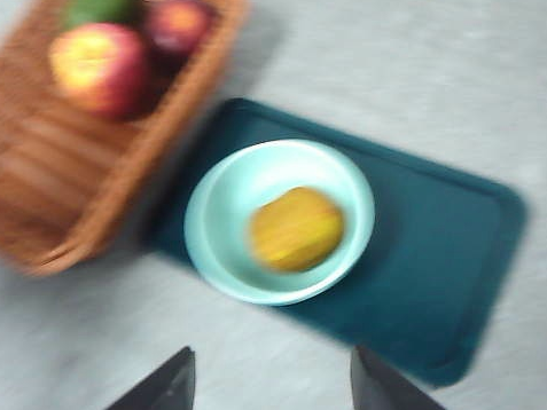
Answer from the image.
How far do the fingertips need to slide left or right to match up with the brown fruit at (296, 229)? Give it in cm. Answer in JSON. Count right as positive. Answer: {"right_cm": 1.7}
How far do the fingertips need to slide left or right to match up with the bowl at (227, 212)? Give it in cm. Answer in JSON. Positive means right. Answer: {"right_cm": -3.2}
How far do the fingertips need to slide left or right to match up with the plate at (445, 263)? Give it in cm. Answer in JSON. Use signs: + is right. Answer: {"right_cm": 12.5}
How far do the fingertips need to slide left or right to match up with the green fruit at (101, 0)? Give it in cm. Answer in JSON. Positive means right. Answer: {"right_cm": -14.3}
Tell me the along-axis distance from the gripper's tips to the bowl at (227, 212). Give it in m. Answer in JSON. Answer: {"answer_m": 0.261}
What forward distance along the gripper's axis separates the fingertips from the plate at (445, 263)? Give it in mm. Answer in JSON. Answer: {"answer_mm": 236}
